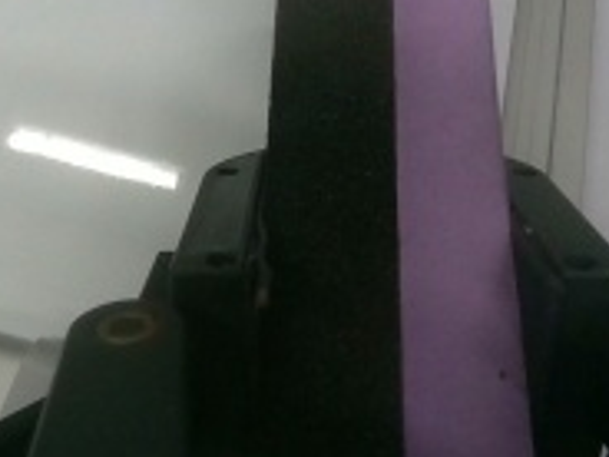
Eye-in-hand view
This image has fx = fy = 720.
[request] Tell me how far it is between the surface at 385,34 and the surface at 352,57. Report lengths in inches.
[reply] 0.2 in or so.
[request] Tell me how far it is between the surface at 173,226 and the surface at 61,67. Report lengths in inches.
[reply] 1.8 in or so.
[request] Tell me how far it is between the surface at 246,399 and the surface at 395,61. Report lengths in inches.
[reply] 1.8 in or so.
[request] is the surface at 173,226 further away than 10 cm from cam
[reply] Yes
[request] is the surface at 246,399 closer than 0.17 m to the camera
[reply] Yes
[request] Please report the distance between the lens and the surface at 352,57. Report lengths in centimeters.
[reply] Depth: 9.0 cm.
